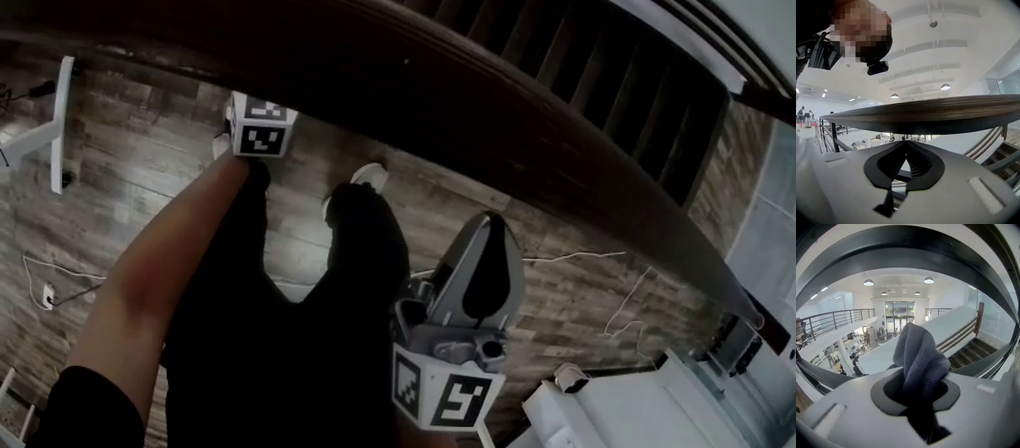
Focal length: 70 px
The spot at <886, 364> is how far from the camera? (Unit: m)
Approx. 1.64 meters
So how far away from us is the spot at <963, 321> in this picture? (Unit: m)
Approx. 1.35 meters
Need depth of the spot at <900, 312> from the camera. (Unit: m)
Approx. 6.28 meters
